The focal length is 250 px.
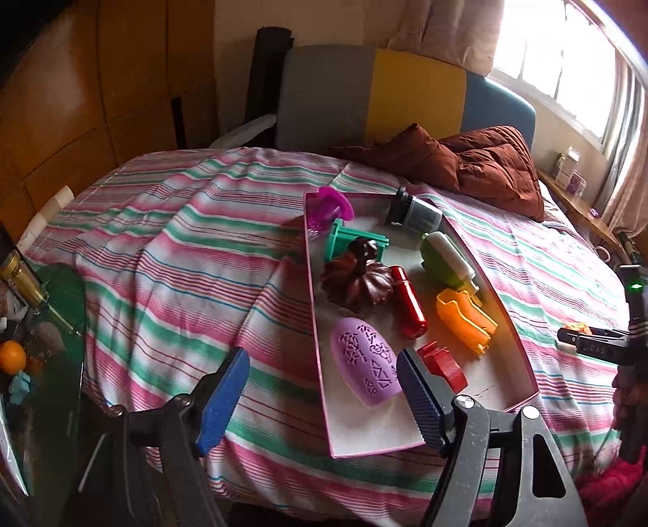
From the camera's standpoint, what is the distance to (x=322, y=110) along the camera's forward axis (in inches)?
32.70

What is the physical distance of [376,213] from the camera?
333mm

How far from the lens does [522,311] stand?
245 millimetres

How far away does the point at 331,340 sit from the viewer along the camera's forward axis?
0.18 m

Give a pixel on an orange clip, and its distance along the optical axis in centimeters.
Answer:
(465, 320), 19.5 centimeters

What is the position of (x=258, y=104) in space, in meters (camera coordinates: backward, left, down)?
(-0.898, 0.288, -0.815)

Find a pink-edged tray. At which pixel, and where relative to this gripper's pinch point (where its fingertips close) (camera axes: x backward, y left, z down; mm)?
[522,367], offset (-35, -186, 43)

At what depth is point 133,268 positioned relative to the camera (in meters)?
0.25

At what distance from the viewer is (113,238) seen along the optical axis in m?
0.29

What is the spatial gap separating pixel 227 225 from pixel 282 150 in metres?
0.83

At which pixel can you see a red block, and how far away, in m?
(443,365), 0.159 m

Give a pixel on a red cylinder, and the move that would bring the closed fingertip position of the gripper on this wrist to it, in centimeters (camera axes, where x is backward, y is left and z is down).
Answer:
(408,302), offset (-7.9, -7.7, -1.8)

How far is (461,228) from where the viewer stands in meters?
0.33

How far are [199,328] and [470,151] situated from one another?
27.91 inches

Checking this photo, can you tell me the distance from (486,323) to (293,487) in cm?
21.5

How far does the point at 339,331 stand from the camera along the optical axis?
0.18 m

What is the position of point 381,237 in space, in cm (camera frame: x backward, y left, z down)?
(-24.9, -6.1, -4.7)

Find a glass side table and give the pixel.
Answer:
(37,345)

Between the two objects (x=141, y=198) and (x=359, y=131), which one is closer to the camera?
(x=141, y=198)

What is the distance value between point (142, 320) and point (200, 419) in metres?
0.19

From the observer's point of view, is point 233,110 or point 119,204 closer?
point 119,204

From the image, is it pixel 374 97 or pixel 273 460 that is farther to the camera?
pixel 374 97
